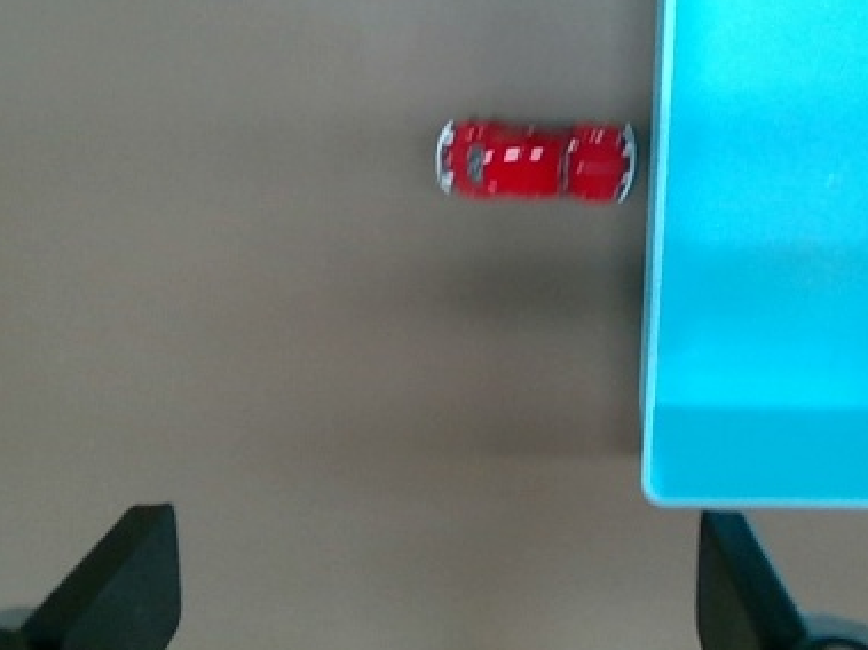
Would it be wrong to say the part of the box at <843, 184> is in the left half of the picture?
A) yes B) no
A)
Say someone nudges the box at <843, 184> straight away from the middle of the picture. Would it slide left or right?
A) left B) right
B)
